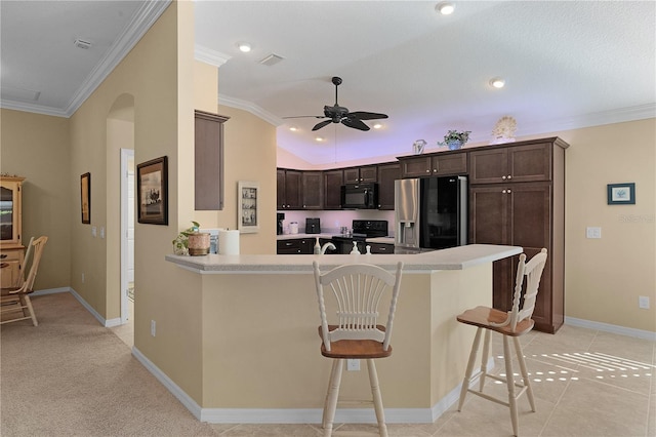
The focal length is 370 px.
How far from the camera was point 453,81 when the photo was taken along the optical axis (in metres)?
3.95

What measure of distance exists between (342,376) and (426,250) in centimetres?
290

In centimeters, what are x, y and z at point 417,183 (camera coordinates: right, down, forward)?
(122, -48, 504)

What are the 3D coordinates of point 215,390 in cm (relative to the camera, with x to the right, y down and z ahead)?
(-71, 109, 236)

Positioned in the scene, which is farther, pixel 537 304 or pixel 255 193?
pixel 255 193

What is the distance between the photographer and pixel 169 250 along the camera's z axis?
279 centimetres

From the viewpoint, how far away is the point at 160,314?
2.91m

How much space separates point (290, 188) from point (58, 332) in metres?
4.22

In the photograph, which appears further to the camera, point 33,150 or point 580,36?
point 33,150

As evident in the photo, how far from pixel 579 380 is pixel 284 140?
574cm

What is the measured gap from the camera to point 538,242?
419 cm

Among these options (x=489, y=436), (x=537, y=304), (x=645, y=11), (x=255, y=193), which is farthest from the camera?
(x=255, y=193)

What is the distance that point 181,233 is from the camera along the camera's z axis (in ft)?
8.52

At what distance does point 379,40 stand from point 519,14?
1091 millimetres

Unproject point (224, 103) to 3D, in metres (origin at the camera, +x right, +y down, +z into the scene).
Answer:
(-1.37, -1.53, 4.94)

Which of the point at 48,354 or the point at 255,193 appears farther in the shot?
the point at 255,193

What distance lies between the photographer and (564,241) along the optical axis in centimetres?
454

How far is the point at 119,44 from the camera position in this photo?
345 centimetres

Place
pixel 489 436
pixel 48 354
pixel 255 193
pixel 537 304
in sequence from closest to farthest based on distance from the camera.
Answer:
pixel 489 436
pixel 48 354
pixel 537 304
pixel 255 193

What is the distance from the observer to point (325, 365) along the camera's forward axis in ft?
7.72

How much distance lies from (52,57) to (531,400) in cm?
526

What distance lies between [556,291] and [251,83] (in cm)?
428

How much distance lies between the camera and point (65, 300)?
17.5 feet
